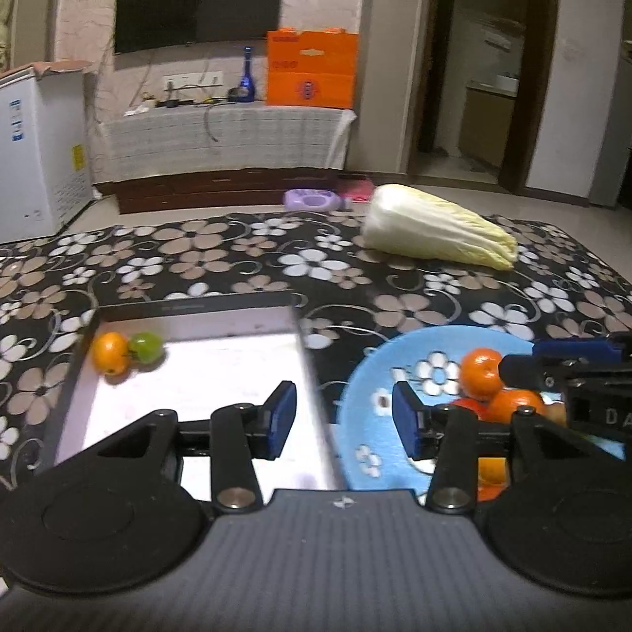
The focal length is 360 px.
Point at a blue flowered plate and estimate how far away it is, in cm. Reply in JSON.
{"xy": [384, 359], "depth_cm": 26.2}
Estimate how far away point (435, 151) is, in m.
3.285
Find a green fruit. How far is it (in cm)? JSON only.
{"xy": [147, 346], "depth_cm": 25.5}
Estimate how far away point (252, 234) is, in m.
0.478
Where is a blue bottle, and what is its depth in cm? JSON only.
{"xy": [247, 73], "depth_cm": 156.0}
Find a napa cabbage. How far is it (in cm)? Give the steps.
Pixel: (436, 228)
Edge pixels: (436, 259), (446, 200)
Size in pixels = sqrt((446 - 436)^2 + (259 - 200)^2) = 60 px
Physical size: about 7.5 cm
Depth = focal length * physical size / size in pixels = 360 * 7.5 / 60 = 45.0 cm
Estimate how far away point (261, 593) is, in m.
0.039
